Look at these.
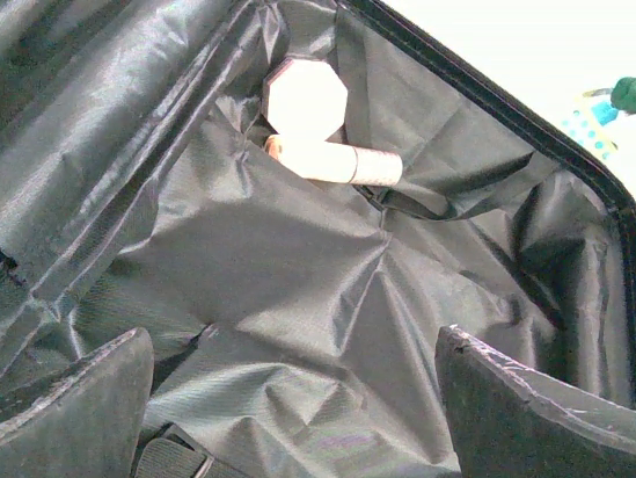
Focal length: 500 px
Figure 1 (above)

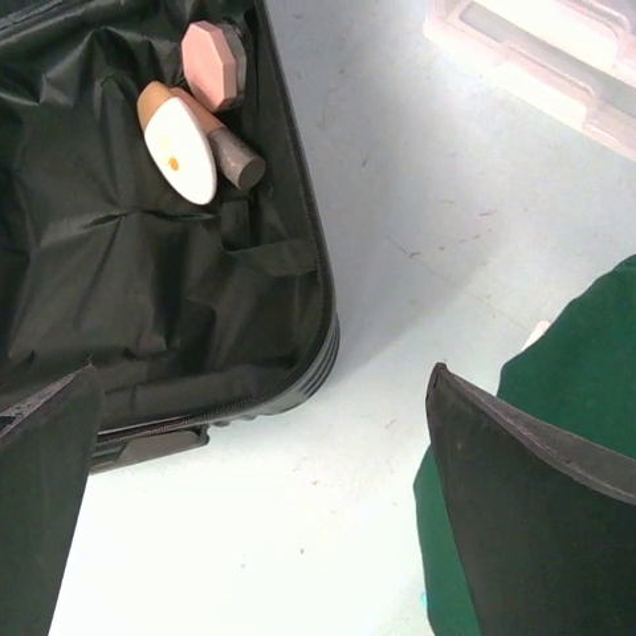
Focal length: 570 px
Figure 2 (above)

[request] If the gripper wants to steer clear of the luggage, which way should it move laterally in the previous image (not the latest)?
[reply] Right
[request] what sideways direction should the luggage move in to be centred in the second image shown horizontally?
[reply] Right
